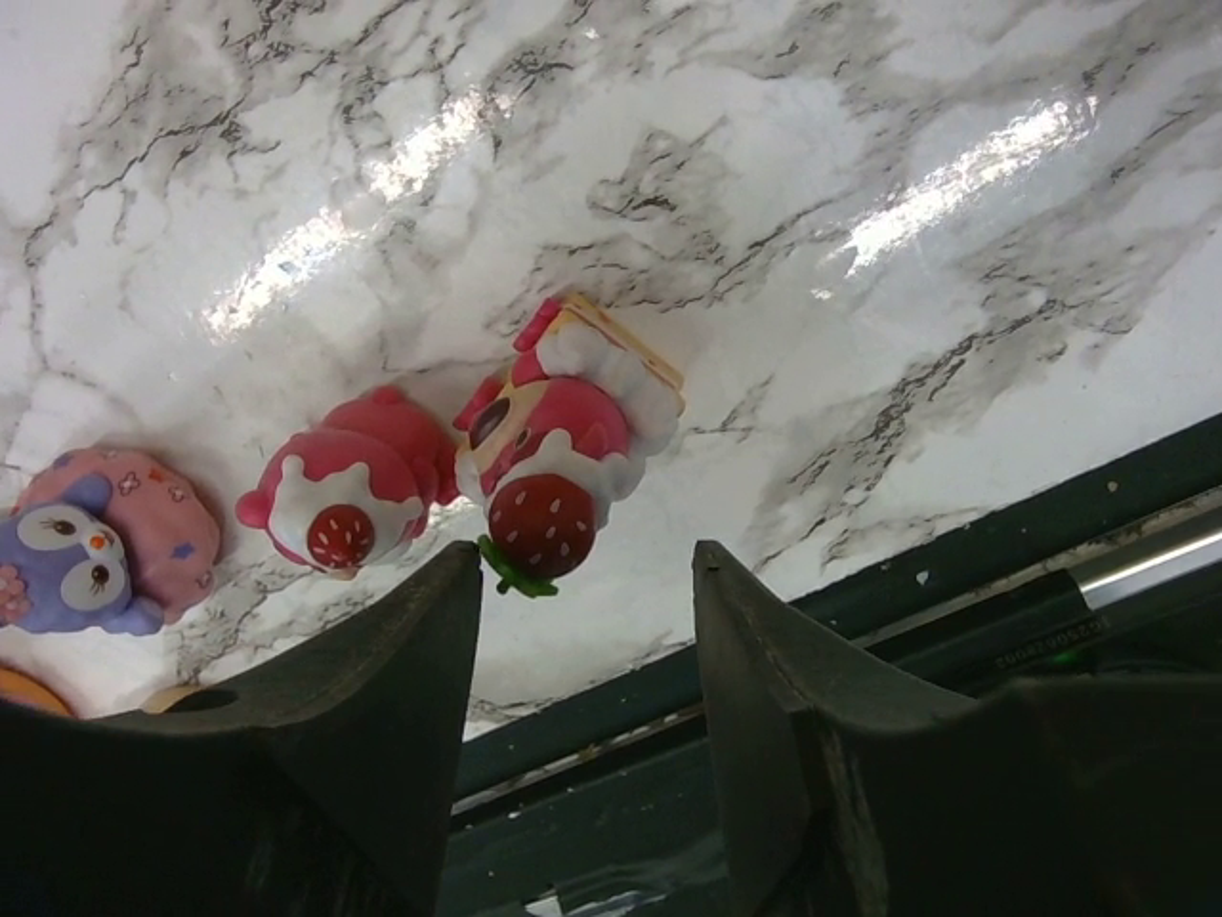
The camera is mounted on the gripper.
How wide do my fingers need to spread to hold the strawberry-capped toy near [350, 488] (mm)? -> 35mm
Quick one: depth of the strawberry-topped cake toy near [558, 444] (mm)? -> 144mm
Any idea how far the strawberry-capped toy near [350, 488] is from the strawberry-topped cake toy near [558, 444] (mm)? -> 48mm
